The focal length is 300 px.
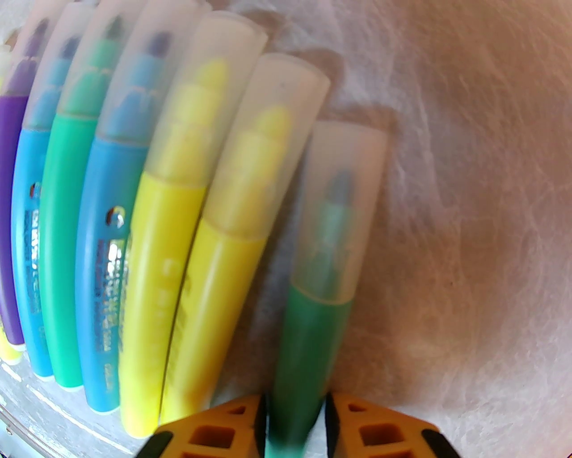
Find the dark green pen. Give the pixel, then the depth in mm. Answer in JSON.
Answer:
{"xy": [309, 340], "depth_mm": 67}

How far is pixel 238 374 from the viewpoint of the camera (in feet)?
0.279

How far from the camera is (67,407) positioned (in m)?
0.102

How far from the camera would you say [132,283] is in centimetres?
6.1

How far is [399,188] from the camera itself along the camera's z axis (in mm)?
65

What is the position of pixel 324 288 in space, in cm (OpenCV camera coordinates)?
(0.8, 0.9, 6.3)

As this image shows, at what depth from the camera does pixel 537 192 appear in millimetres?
63

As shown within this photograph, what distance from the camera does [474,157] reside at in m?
0.061

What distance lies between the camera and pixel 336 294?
0.064 m

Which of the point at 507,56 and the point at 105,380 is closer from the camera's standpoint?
the point at 507,56

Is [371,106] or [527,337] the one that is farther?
[527,337]

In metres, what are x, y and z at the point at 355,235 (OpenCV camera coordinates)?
(0.014, -0.002, 0.061)

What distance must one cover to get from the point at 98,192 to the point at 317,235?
0.049 m

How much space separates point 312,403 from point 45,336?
8.8 centimetres

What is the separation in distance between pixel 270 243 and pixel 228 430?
0.165ft

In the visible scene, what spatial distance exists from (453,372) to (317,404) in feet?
0.162

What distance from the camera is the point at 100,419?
0.101 m

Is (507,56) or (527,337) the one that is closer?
(507,56)
